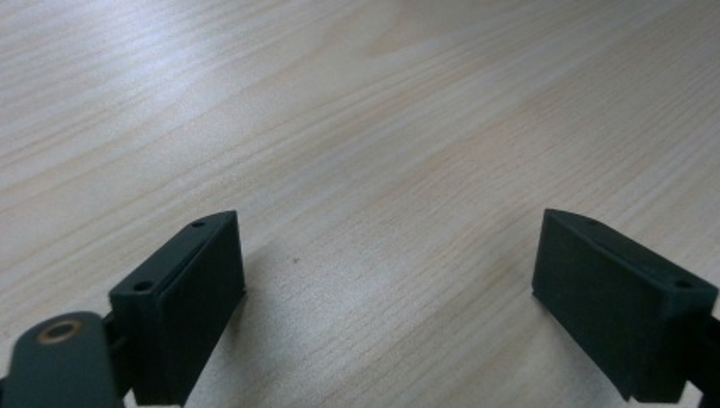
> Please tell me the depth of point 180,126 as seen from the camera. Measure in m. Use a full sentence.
The z-distance from the camera to point 180,126 is 0.132 meters.
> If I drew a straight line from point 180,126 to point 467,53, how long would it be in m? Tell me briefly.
Straight-line distance, point 180,126 to point 467,53: 0.116 meters.
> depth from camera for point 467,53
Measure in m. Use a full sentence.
In this image, the depth of point 467,53 is roughly 0.151 meters.
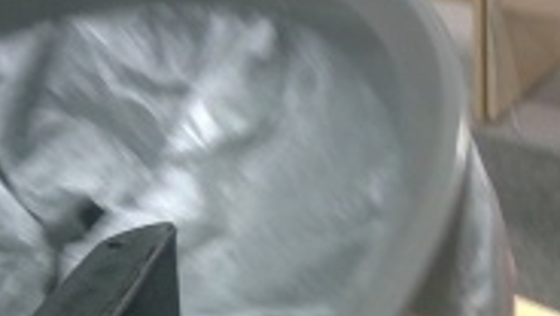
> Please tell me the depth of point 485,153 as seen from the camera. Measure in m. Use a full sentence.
The z-distance from the camera to point 485,153 is 1.686 meters.
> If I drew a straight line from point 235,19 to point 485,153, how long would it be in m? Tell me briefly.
Straight-line distance, point 235,19 to point 485,153: 1.567 meters.
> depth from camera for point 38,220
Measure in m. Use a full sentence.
In this image, the depth of point 38,220 is roughly 0.241 meters.
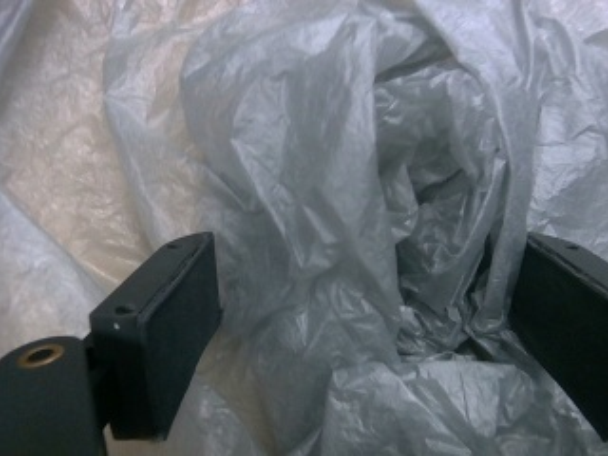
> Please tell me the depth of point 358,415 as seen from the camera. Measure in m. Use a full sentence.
The z-distance from the camera to point 358,415 is 0.079 meters.
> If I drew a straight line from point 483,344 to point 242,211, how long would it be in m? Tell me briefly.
Straight-line distance, point 483,344 to point 242,211: 0.064 meters.
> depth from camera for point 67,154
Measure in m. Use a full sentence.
In this image, the depth of point 67,154 is roughly 0.120 meters.
